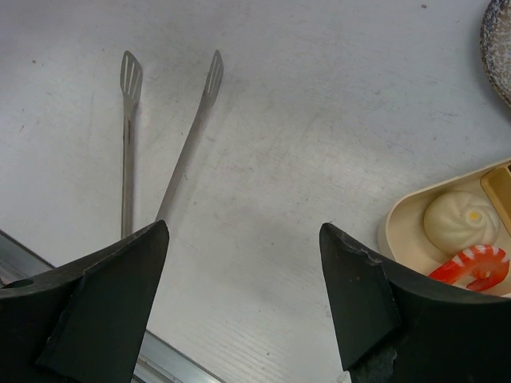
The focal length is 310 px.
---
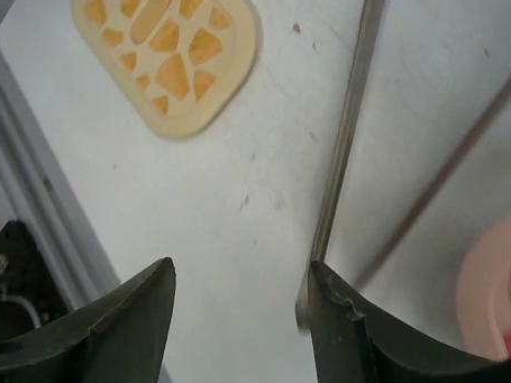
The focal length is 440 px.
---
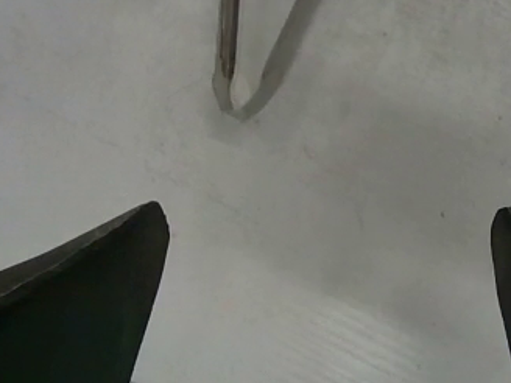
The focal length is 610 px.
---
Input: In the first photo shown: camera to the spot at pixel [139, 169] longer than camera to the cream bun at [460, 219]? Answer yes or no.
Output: yes
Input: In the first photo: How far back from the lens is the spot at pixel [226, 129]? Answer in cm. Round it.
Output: 37
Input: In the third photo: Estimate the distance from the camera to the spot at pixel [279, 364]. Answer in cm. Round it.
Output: 28
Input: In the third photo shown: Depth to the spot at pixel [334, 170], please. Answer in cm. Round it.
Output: 28
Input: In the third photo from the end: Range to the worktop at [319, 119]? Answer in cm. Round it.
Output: 35
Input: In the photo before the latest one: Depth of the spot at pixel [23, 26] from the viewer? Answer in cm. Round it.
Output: 41
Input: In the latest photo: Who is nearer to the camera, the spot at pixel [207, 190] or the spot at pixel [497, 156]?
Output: spot at pixel [497, 156]
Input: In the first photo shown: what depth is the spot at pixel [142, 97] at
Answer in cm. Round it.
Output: 40
